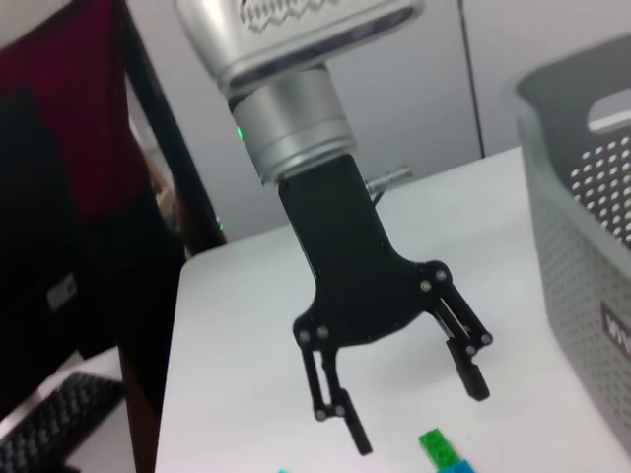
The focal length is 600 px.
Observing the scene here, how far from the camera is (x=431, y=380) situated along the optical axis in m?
0.451

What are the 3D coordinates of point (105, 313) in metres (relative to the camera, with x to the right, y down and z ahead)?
(-0.323, 0.110, 0.897)

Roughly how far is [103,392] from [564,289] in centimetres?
69.8

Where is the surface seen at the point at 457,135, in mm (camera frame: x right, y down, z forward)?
(183, -141, 804)

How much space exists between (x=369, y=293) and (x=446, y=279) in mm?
46

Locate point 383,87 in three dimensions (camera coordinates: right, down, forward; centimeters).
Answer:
(7.9, -19.6, 76.5)

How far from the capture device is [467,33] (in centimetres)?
73.6

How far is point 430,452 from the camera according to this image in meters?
0.387

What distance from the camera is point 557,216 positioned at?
1.124ft

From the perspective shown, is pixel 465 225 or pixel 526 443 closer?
pixel 526 443

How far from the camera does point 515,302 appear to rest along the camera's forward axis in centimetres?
49.6

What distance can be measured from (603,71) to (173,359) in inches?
17.06

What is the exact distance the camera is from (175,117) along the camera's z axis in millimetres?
753

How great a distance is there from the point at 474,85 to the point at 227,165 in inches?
13.24

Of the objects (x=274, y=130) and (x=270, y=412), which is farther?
(x=270, y=412)

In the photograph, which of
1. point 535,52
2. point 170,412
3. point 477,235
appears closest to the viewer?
point 170,412

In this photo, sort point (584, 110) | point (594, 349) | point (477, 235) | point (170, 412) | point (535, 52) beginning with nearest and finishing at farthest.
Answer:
1. point (594, 349)
2. point (584, 110)
3. point (170, 412)
4. point (477, 235)
5. point (535, 52)

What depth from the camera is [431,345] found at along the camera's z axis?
48.3 cm

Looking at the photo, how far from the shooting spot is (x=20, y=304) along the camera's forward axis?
2.486ft

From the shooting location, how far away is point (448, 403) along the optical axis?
0.430 metres

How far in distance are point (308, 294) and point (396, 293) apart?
0.914 feet

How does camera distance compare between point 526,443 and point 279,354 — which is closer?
point 526,443

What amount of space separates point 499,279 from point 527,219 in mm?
97
